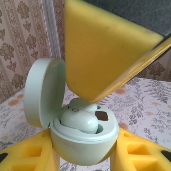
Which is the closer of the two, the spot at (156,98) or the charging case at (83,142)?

charging case at (83,142)

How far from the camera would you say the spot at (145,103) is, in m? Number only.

0.478

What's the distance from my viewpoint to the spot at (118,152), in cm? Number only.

7.2

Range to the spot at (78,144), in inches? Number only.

2.8

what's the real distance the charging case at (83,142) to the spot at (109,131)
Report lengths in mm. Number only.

16

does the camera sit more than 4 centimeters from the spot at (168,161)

Yes.

